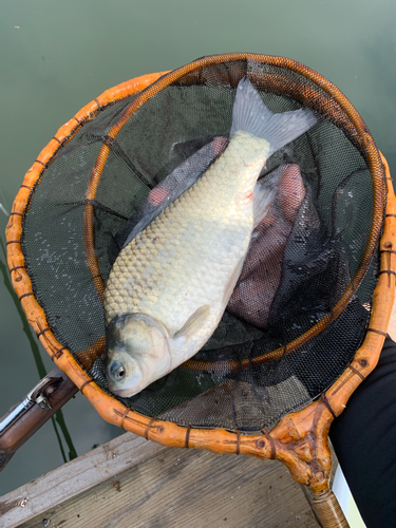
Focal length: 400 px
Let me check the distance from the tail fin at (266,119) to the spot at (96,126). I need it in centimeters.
17.6 centimetres
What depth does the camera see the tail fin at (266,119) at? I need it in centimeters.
40.8 centimetres
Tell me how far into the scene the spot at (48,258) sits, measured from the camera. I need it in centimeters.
40.1 centimetres
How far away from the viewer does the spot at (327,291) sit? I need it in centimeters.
36.3 centimetres
